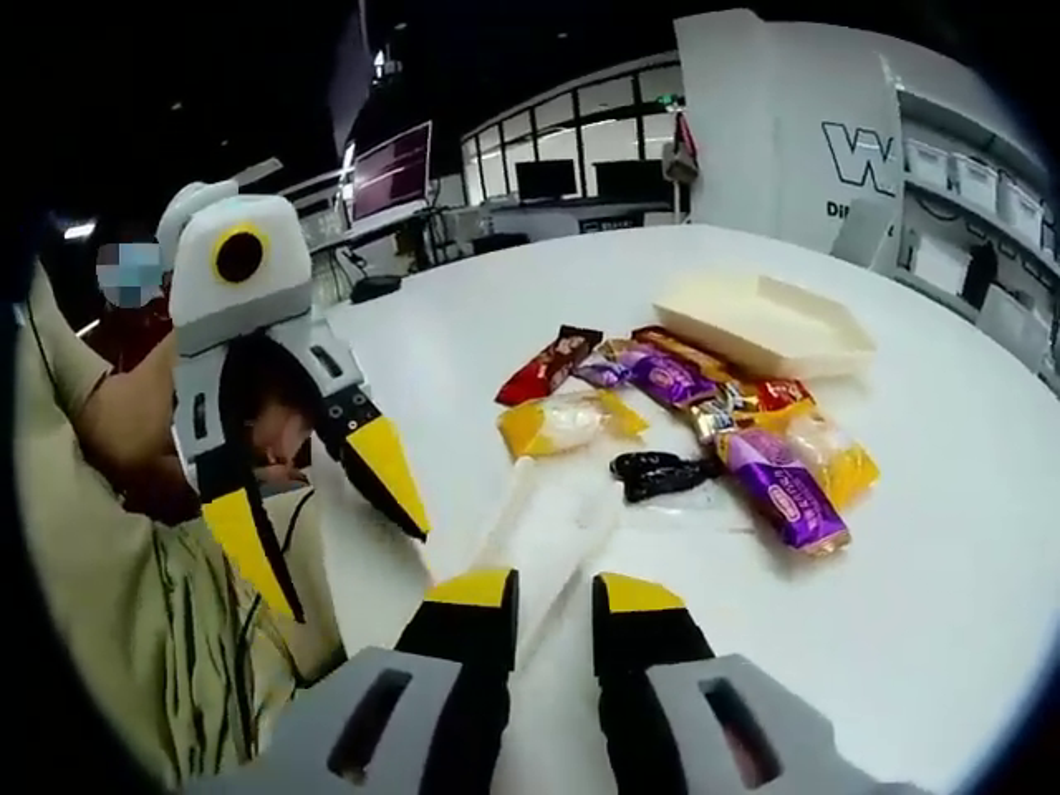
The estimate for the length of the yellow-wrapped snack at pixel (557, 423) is 7.2 centimeters.
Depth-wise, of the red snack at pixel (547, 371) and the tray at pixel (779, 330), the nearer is the red snack.
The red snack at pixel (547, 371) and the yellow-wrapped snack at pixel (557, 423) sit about 5.7 centimeters from each other.
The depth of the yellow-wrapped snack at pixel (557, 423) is 18.0 centimeters.
